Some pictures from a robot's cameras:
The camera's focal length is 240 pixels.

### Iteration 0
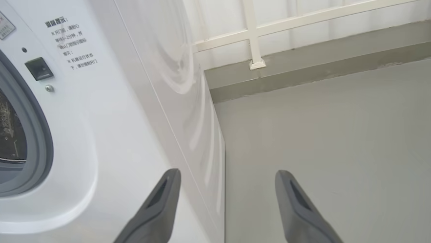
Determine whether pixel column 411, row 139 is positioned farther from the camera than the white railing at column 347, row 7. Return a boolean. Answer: false
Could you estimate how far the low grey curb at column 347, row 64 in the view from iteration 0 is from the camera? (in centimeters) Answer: The low grey curb at column 347, row 64 in the view from iteration 0 sits about 98 centimeters away.

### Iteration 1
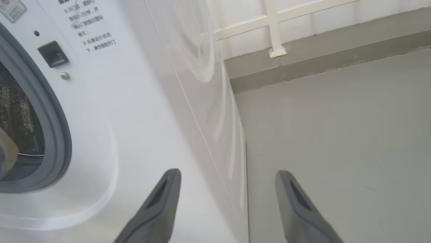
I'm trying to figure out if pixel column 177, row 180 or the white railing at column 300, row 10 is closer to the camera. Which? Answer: It looks like pixel column 177, row 180 is nearer.
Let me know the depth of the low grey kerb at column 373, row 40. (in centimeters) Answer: Depth: 92 centimeters.
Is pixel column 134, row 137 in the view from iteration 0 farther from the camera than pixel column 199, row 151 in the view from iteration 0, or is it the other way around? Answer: I think pixel column 199, row 151 in the view from iteration 0.
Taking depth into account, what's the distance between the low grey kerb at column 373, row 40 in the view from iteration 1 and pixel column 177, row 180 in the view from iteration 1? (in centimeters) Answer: Just about 108 centimeters.
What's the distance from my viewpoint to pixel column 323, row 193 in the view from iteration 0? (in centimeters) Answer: 56 centimeters.
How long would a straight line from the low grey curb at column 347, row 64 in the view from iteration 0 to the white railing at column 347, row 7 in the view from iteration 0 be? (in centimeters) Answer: Around 22 centimeters.
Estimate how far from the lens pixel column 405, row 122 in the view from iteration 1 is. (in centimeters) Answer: It's 62 centimeters away.
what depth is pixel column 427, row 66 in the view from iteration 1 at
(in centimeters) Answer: Somewhere near 79 centimeters.
